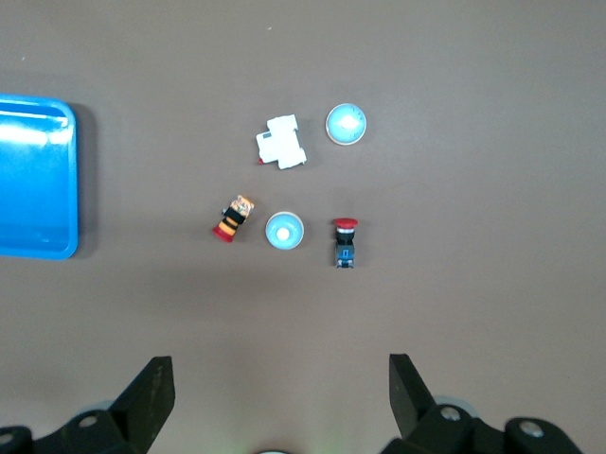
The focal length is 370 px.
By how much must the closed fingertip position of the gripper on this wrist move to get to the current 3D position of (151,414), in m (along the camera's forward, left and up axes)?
(-0.035, 0.043, -0.006)

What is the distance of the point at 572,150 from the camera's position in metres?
0.59

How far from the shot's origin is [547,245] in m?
0.62

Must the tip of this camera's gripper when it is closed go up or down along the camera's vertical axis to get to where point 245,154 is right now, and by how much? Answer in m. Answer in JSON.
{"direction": "up", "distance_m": 0.182}

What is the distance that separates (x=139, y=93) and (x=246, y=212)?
0.864 ft

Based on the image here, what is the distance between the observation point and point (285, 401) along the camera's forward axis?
681mm

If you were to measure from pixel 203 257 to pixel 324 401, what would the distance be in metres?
0.35

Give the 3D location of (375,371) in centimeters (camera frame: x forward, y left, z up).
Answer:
(66.5, -12.8, -26.0)

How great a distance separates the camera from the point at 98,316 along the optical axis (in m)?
0.66

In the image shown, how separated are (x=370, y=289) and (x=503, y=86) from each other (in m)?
0.39

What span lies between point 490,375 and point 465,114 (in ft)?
1.52

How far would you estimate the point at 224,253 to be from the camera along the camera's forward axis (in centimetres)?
63.7

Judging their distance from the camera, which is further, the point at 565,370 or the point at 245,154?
the point at 565,370

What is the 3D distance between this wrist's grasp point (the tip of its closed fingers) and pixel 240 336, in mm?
526

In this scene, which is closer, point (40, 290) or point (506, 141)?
point (506, 141)

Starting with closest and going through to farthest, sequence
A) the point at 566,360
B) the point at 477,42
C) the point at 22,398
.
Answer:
the point at 477,42
the point at 566,360
the point at 22,398

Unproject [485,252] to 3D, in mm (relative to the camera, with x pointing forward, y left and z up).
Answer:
(622, -307, -40)

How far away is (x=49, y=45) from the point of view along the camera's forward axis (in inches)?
23.16

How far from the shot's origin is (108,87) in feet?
1.96

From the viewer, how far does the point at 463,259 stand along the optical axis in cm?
62.5

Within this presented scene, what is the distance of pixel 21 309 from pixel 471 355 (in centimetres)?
82.3

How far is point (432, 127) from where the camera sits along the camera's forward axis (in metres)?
0.59

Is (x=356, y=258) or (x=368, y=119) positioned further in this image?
(x=356, y=258)

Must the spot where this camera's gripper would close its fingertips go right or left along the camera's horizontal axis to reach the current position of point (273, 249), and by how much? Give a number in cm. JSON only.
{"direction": "left", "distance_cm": 4.4}

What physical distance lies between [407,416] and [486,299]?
588 millimetres

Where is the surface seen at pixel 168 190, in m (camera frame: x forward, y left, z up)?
(0.621, 0.233, 0.065)

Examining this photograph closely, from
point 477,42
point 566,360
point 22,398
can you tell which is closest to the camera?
point 477,42
